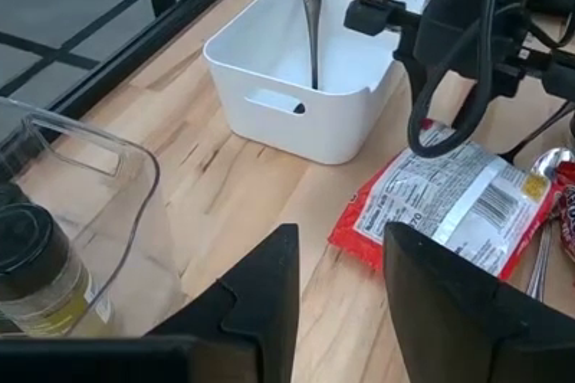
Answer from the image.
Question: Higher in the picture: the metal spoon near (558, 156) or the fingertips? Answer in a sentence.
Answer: In the picture, the metal spoon near (558, 156) appears higher than the fingertips.

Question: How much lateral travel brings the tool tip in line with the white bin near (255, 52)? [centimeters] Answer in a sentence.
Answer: Measured left/right from the fingertips, the white bin near (255, 52) sits 6 centimetres left.

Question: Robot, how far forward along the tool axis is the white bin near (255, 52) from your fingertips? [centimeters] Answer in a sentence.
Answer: The axial distance from the jaws to the white bin near (255, 52) is 35 centimetres.

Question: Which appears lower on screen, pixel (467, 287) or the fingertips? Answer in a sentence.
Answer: In the camera image, pixel (467, 287) appears lower than the fingertips.

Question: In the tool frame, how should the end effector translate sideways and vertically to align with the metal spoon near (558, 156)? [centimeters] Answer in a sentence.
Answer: Aligning the claw with the metal spoon near (558, 156) in the gripper's own frame takes 18 centimetres right and 6 centimetres down.

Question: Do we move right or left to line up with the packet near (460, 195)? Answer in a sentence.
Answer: In this image, the packet near (460, 195) sits on the gripper's right.

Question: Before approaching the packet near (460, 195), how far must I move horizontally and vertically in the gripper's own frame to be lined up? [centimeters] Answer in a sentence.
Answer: To line the gripper up with the packet near (460, 195) in its own frame, it should move 9 centimetres right and 7 centimetres down.

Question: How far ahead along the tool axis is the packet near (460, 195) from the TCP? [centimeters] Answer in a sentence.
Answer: The approach depth from the fingertips to the packet near (460, 195) is about 18 centimetres.

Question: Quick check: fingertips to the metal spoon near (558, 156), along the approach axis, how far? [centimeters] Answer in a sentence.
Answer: Counting only the direction the gripper points, the metal spoon near (558, 156) is ahead of the jaw tips by 24 centimetres.

